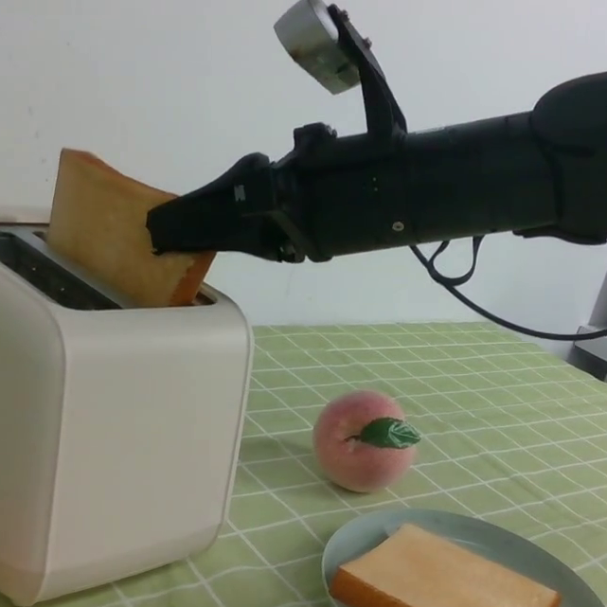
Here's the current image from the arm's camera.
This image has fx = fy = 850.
**Question:** camera to the peach at (365, 437) distance pls
A rough figure will do.
**Answer:** About 62 cm.

**Question:** how wide the peach at (365, 437) is? A rough figure will do.
**Answer:** 7 cm or so.

